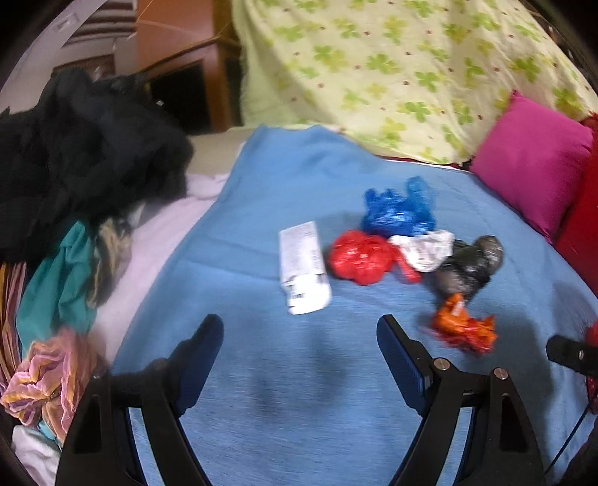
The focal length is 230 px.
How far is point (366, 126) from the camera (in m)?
0.66
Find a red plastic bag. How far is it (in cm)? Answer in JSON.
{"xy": [358, 258], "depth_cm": 23.4}
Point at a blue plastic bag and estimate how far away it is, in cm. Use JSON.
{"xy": [399, 207], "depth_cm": 26.3}
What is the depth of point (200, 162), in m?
0.55
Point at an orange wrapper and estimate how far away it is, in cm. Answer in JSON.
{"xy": [464, 329], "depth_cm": 17.3}
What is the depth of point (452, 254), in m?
0.22
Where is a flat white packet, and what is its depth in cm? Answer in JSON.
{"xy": [304, 267], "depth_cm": 23.4}
